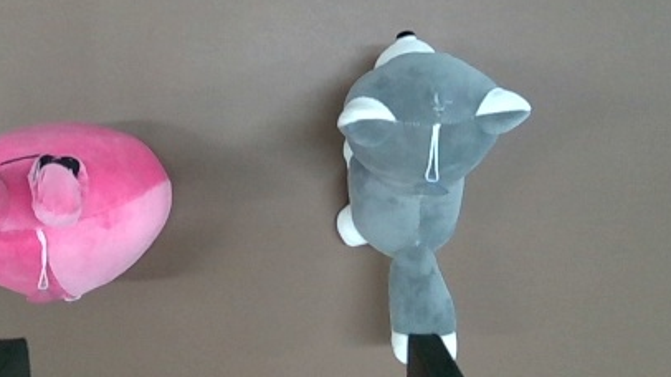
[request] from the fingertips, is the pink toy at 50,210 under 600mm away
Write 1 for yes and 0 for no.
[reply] 1
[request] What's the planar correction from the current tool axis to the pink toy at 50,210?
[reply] left 128mm / down 35mm
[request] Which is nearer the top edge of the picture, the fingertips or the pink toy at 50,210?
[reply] the pink toy at 50,210
